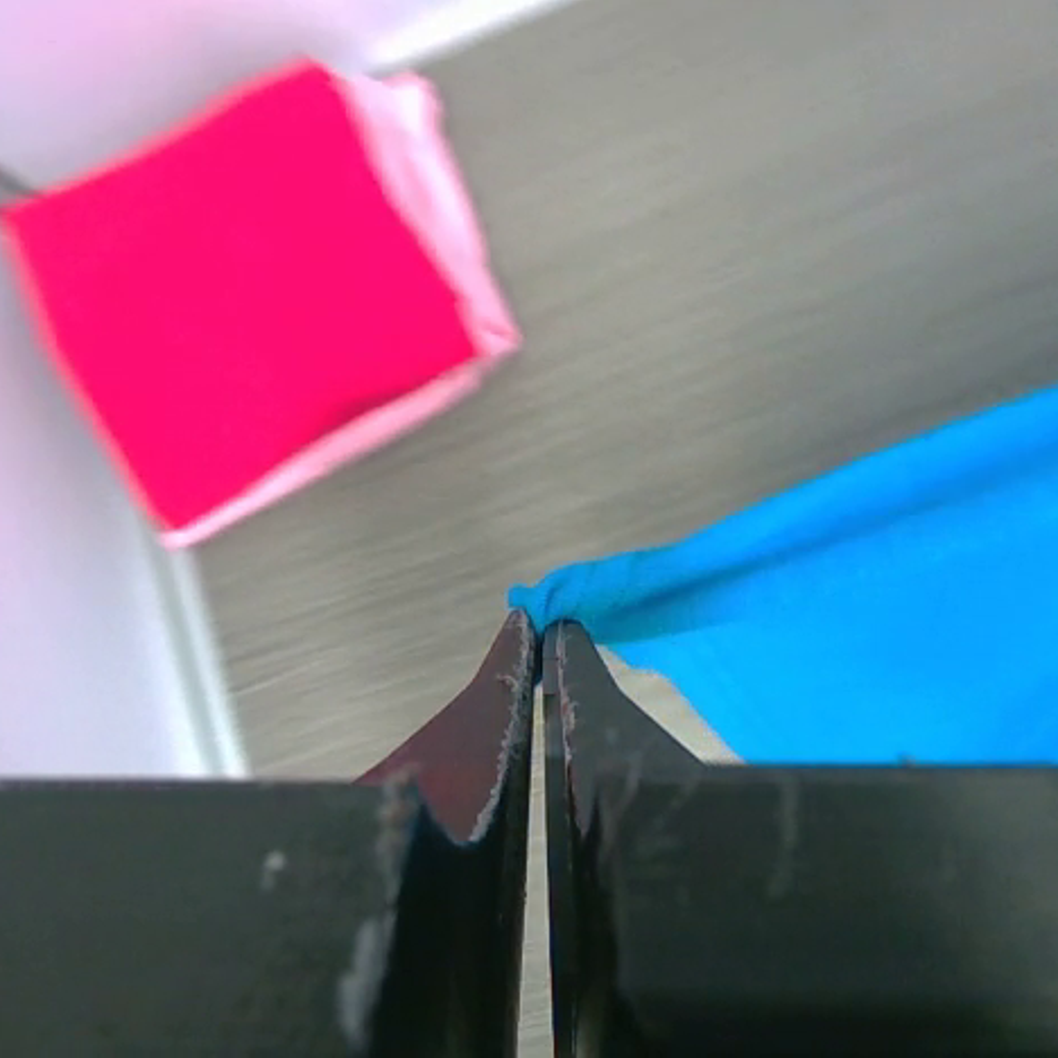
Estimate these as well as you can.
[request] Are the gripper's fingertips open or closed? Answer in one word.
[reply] Closed
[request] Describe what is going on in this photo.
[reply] A dark gripper with two pointed fingers is pinching the corner of a bright blue cloth. A vivid pink, roughly square item with paler pink edges lies to the upper left on a greyish surface. The background is blurred, and there is a whitish area along the left side.
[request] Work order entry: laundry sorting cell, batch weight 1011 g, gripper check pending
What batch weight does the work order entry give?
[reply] The work order entry gives a batch weight of 1011 g.
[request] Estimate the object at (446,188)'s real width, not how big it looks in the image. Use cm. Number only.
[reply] 24.9
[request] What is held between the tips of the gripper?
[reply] A corner of the blue cloth
